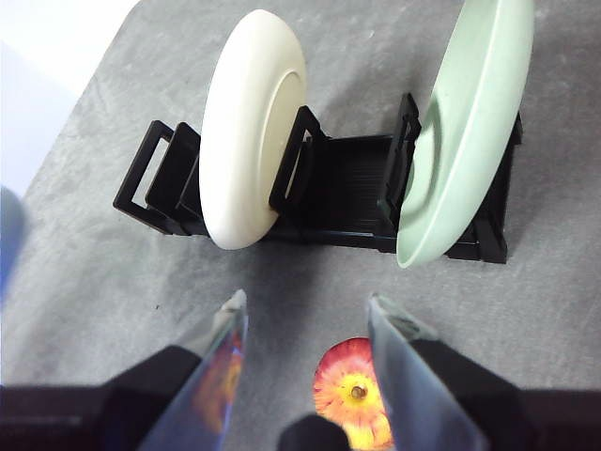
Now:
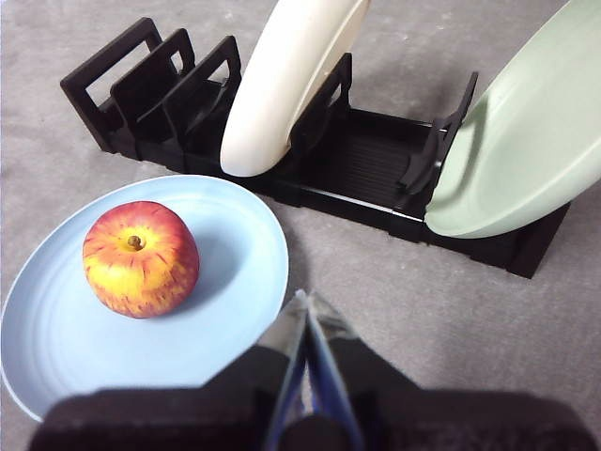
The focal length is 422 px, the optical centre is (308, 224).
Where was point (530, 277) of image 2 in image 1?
[504, 262]
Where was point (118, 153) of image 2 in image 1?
[174, 234]
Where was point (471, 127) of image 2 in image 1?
[430, 128]
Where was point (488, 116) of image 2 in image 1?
[442, 114]
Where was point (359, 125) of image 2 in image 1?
[340, 151]
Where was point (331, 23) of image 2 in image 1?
[250, 139]
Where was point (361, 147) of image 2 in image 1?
[347, 171]
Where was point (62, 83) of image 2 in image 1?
[115, 204]
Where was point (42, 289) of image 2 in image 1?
hidden
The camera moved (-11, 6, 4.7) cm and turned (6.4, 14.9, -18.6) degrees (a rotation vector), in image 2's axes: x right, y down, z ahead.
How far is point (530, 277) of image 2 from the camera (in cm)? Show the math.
In image 1: (504, 262)
Lens distortion: small
With the camera's turn undone = (504, 262) rotated by (-6.4, -14.9, 18.6) degrees = (359, 346)
Shift in x = 359 - 530 = -171 px
Pixels from centre = 359 - 308 = 51 px
Depth = (focal length · move right - pixels from centre · move ahead) / shift = (422 · (-11) - 51 · 4.7) / (-171) = (-4642 - 239.7) / (-171) = -4881.7 / (-171) = 28.5 cm
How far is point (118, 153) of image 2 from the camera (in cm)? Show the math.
In image 1: (174, 234)
Lens distortion: small
With the camera's turn undone = (174, 234) rotated by (-6.4, -14.9, 18.6) degrees = (37, 217)
Shift in x = 37 - 118 = -81 px
Pixels from centre = 37 - 308 = -271 px
Depth = (focal length · move right - pixels from centre · move ahead) / shift = (422 · (-11) - (-271) · 4.7) / (-81) = (-4642 - (-1273.7)) / (-81) = -3368.3 / (-81) = 41.6 cm
